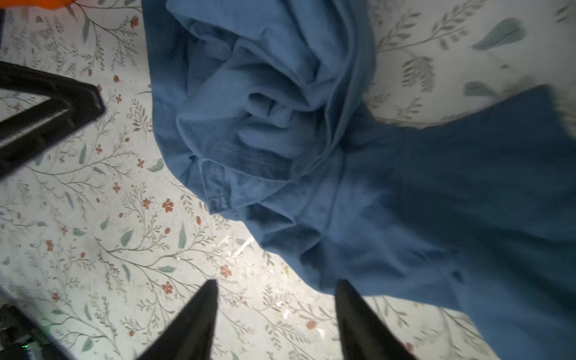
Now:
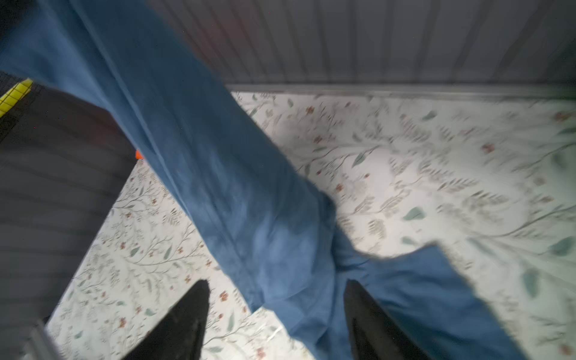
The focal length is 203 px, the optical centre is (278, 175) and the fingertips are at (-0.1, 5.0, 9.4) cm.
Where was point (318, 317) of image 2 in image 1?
[309, 223]
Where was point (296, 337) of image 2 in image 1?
[272, 248]
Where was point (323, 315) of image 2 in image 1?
[317, 220]
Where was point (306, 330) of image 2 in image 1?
[288, 239]
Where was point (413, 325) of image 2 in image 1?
[466, 226]
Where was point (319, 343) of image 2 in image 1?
[307, 256]
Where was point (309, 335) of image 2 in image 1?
[292, 245]
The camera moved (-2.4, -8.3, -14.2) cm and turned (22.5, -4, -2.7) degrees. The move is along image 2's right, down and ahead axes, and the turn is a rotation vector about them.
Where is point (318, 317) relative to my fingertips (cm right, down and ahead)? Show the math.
Same point in image 1: (309, 223)
Lens distortion: small, but non-square pixels can throw off triangulation
Estimated depth ≈ 28.6 cm
Right of the camera ≈ 5.7 cm
Down from the camera ≈ 18.8 cm
From the fingertips = (right, down, depth) - fingertips = (5.7, 18.8, 28.6) - (-0.1, 5.0, 9.4) = (5.8, 13.8, 19.2) cm
Between the fingers? no
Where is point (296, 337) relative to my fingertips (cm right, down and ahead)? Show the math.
Same point in image 1: (272, 248)
Lens distortion: small, but non-square pixels can throw off triangulation
Estimated depth ≈ 28.9 cm
Right of the camera ≈ 2.6 cm
Down from the camera ≈ 21.6 cm
From the fingertips = (right, down, depth) - fingertips = (2.6, 21.6, 28.9) - (-0.1, 5.0, 9.4) = (2.7, 16.6, 19.5) cm
Between the fingers? no
